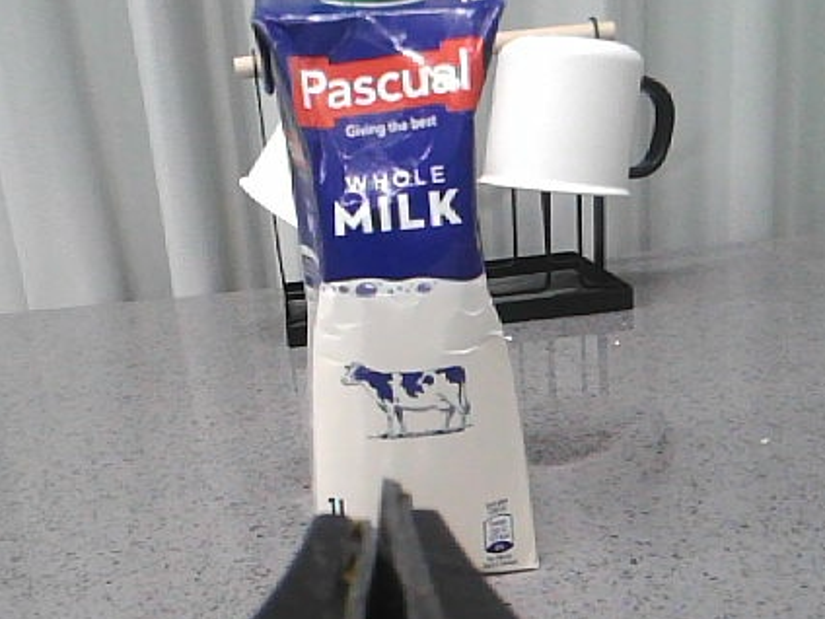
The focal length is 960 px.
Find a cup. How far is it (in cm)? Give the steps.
Pixel: (563, 90)
Endpoints: (572, 191), (591, 40)
Size in the image = √((591 − 572)² + (191 − 40)²) = 152 px
True size ≈ 8.2 cm
Distance from the camera = focal length × true size ÷ size in the image = 960 × 8.2 ÷ 152 = 51.8 cm
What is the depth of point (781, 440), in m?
0.413
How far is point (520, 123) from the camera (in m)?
0.555
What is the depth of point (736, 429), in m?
0.428
